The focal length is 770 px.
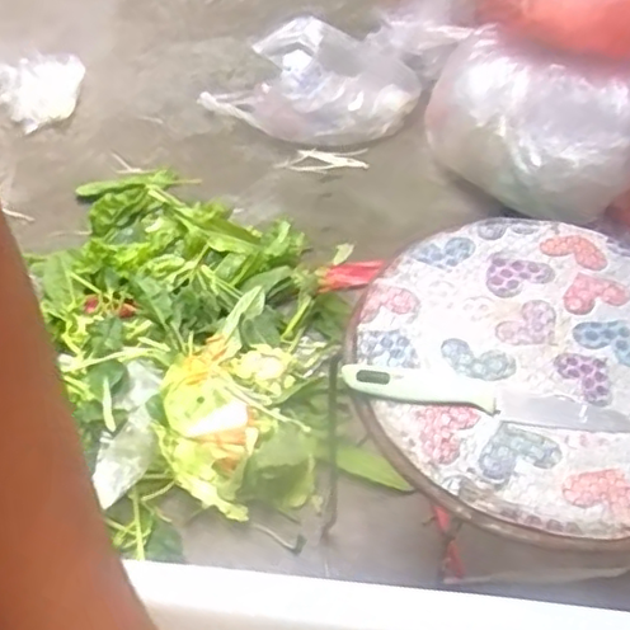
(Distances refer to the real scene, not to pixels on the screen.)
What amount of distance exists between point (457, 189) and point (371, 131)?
22.4 cm

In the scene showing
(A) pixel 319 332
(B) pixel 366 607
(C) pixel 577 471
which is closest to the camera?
(B) pixel 366 607

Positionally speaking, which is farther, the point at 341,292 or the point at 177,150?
the point at 177,150

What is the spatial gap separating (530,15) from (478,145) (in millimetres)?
253

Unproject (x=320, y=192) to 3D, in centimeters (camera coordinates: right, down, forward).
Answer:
(1.0, -21.4, 134.0)

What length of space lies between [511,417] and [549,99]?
741 millimetres

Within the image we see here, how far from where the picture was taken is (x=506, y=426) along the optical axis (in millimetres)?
563

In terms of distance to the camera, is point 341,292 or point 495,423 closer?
point 495,423

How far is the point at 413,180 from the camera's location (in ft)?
4.451

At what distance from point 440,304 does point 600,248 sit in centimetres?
17.6

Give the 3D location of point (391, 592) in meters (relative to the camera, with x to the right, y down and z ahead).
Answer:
(0.035, 0.125, 0.350)

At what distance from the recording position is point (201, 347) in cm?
101.6

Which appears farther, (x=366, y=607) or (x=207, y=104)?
(x=207, y=104)

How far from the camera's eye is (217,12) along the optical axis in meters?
1.716

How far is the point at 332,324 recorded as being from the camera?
1077 millimetres

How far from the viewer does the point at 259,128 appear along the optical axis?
143.1 centimetres

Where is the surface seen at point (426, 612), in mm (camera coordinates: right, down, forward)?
(49, 131, 343)

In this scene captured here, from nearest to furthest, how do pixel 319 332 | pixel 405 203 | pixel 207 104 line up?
pixel 319 332 < pixel 405 203 < pixel 207 104

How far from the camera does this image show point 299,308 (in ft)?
3.608

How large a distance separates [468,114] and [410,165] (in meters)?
0.194

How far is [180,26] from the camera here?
5.611 ft

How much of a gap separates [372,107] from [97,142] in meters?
0.517

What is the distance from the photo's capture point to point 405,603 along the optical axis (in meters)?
0.346
